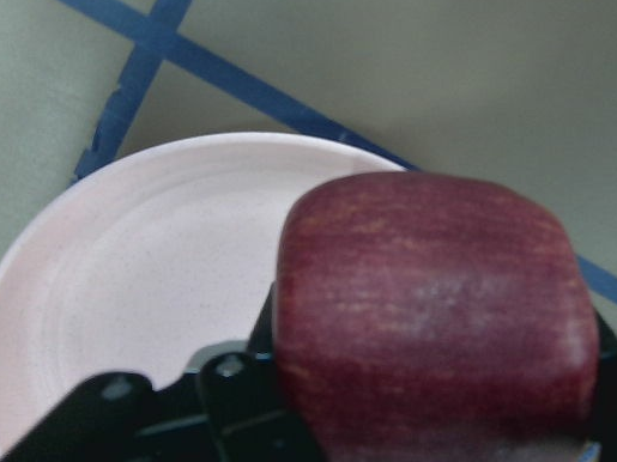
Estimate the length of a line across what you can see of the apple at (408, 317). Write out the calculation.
Real span ≈ 6.8 cm
Edge pixels: (273, 317), (593, 317)
Span in pixels = 593 − 273 = 320 px
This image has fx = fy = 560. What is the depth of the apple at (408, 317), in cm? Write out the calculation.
Distance = focal length × real span / span in pixels = 560 × 6.8 / 320 = 11.9 cm
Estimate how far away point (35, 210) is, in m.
0.203
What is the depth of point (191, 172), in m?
0.189
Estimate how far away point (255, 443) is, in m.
0.079
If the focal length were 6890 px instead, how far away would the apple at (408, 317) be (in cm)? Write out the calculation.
Distance = focal length × real span / span in pixels = 6890 × 6.8 / 320 = 146.4 cm
